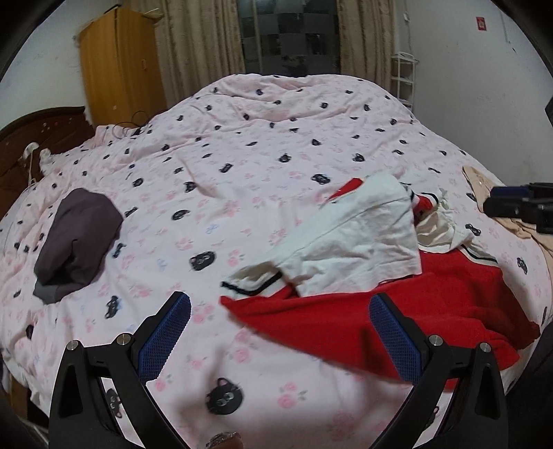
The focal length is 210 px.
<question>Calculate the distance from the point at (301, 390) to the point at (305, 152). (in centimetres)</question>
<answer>Approx. 43.9 centimetres.</answer>
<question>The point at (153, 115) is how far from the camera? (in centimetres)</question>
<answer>Approx. 145.7 centimetres.</answer>
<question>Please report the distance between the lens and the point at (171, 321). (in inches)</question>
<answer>Approx. 3.4 inches.</answer>
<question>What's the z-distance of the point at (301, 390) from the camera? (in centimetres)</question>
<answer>Approx. 12.2 centimetres.</answer>
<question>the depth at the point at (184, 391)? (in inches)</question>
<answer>Approx. 4.9 inches.</answer>
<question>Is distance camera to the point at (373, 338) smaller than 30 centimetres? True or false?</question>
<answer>True.</answer>
